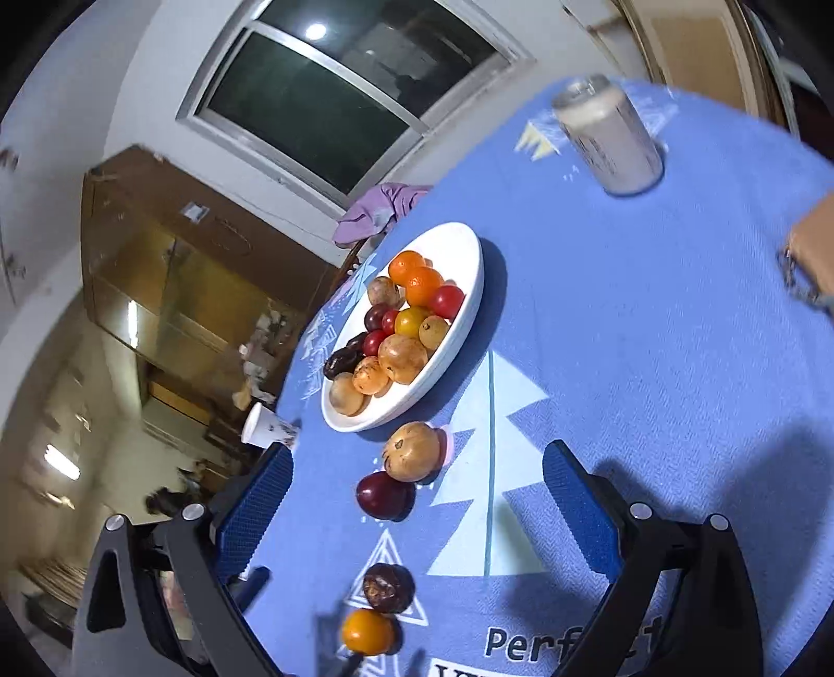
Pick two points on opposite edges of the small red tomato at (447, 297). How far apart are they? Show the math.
True size ≈ 3.0 cm
Opposite edges: (440, 316), (453, 285)
Size in the image = √((453 − 440)² + (316 − 285)²) = 34 px
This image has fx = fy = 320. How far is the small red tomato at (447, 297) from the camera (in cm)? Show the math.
Distance = focal length × true size ÷ size in the image = 320 × 3.0 ÷ 34 = 28.2 cm
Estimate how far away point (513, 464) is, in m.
0.180
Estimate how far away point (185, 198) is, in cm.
105.5
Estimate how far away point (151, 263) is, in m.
1.104
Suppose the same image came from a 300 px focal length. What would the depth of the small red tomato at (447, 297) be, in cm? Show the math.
Distance = focal length × true size ÷ size in the image = 300 × 3.0 ÷ 34 = 26.5 cm
